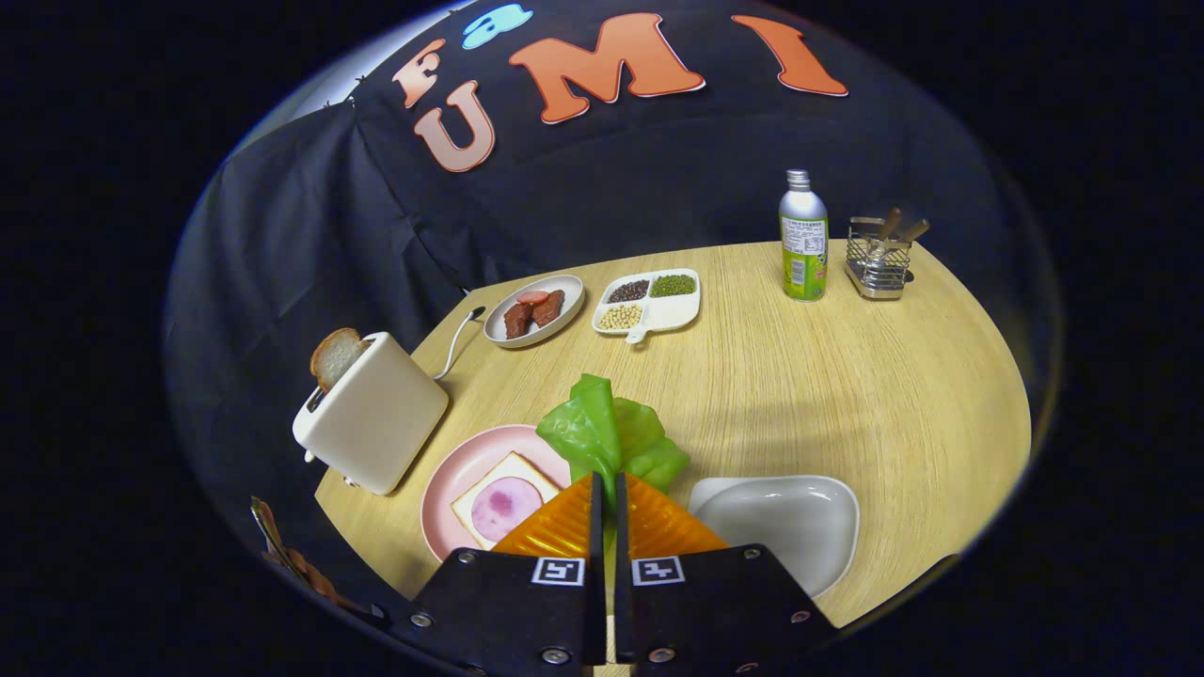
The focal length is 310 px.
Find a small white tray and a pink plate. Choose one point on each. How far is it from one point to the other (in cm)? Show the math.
Small white tray: pixel (666, 313), depth ~ 40.7 cm
Pink plate: pixel (478, 454), depth ~ 30.8 cm
Offset in the image plane ~ 29.5 cm
Depth offset = 40.7 - 30.8 = 9.9 cm
Straight-line distance = sqrt(offset in the image plane**2 + depth offset**2) = sqrt(29.5**2 + 9.9**2) = 31.1 cm
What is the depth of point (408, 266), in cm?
92.3
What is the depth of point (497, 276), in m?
1.026
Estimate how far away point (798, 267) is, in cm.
31.3
